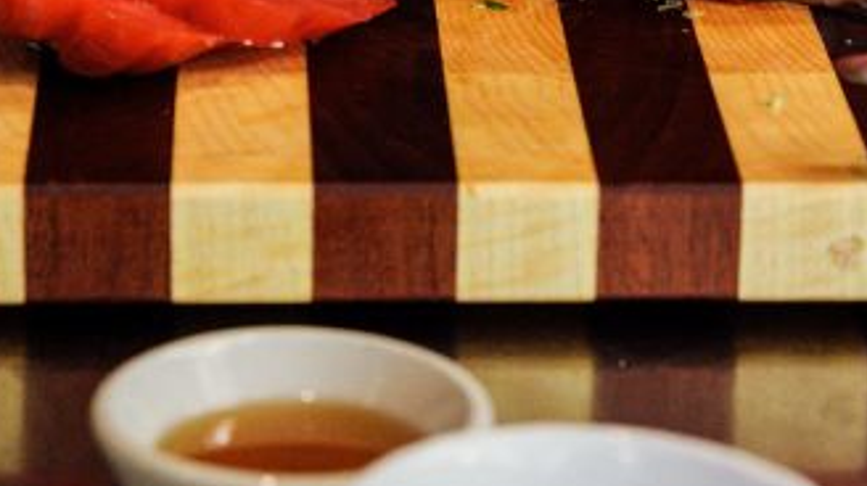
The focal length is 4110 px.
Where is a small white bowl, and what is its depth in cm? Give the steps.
Pixel: (249, 379)
Edges: (112, 468), (466, 373)
Apparent size = √((466 - 112)² + (468 - 373)²) = 367 px
Actual size ≈ 6.7 cm
Distance from the camera = focal length × actual size / apparent size = 4110 × 6.7 / 367 = 75.0 cm
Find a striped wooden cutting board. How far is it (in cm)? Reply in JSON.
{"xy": [490, 130], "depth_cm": 89.6}
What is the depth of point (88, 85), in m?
0.91
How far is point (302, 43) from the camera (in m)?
0.94
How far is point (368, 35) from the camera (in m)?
0.95
